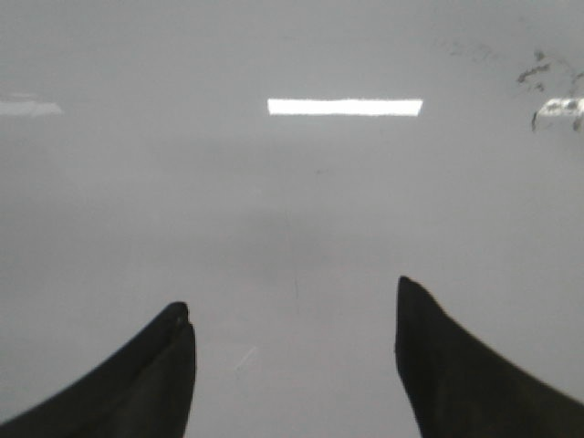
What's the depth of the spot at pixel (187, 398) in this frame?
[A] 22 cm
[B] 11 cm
B
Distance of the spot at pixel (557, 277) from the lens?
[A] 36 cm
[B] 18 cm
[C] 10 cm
A
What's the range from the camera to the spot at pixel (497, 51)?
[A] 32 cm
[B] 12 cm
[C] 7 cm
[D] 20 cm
A
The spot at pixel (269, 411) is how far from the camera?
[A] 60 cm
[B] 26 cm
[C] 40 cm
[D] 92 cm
C
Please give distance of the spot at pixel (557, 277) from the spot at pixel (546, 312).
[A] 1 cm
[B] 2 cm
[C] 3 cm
C
